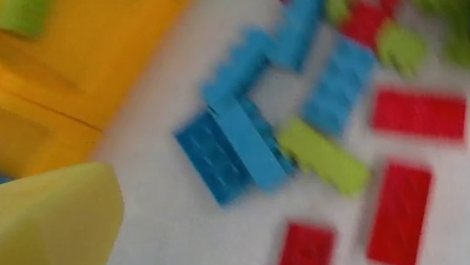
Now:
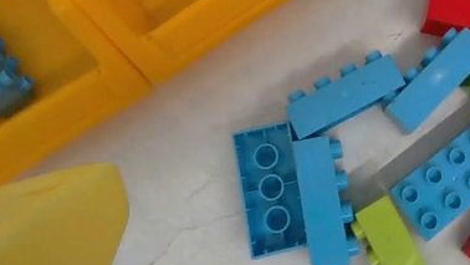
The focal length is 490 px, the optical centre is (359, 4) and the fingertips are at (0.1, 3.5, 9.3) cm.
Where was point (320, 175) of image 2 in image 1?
[242, 129]
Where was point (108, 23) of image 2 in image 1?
[44, 97]
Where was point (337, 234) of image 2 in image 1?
[271, 161]
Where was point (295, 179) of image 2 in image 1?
[227, 140]
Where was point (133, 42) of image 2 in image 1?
[71, 104]
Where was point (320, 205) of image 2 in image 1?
[251, 149]
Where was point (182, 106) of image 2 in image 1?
[130, 137]
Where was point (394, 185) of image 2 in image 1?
[300, 110]
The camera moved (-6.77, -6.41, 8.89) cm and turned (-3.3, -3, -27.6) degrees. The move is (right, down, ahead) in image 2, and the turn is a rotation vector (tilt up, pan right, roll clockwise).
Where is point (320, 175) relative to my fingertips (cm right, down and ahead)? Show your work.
Same point in image 1: (242, 129)
Lens distortion: small
Corrected for the turn = (242, 129) rotated by (3.3, 3, 27.6) degrees = (232, 38)
Disparity in y = 38 - 175 = -137 px
Pixels from centre = 38 - 4 = 34 px
Depth = (focal length * move down - pixels from centre * move ahead) / disparity = (490 * (-6.41) - 34 * 8.89) / (-137) = (-3140.9 - 302.26) / (-137) = -3443.16 / (-137) = 25.1 cm
Right of the camera = (x - centre x) * depth / focal length = (320 - 359) * 25.1 / 490 = -2.0 cm
Down from the camera = (y - centre y) * depth / focal length = (175 - 4) * 25.1 / 490 = 8.8 cm
Offset = (right, down, depth) - fingertips = (-2.0, 8.8, 25.1) - (0.1, 3.5, 9.3) = (-2.1, 5.3, 15.8) cm
Between the fingers? no
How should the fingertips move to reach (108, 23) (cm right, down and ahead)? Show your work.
Same point in image 1: (44, 97)
Lens distortion: small
Corrected for the turn = (44, 97) rotated by (3.3, 3, 27.6) degrees = (78, -78)
Disparity in y = -78 - 23 = -101 px
Pixels from centre = -78 - 4 = -82 px
Depth = (focal length * move down - pixels from centre * move ahead) / disparity = (490 * (-6.41) - (-82) * 8.89) / (-101) = (-3140.9 - (-728.98)) / (-101) = -2411.92 / (-101) = 23.9 cm
Right of the camera ~ -12.4 cm
Down from the camera ~ 0.9 cm
Offset = (right, down, depth) - fingertips = (-12.4, 0.9, 23.9) - (0.1, 3.5, 9.3) = (-12.5, -2.6, 14.6) cm
Between the fingers? no
